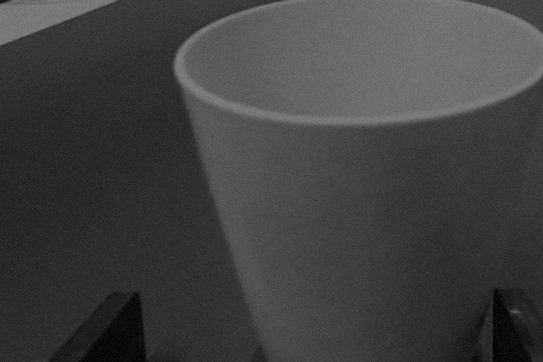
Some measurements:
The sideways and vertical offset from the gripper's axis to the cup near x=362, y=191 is 1.1 cm right and 5.4 cm up.
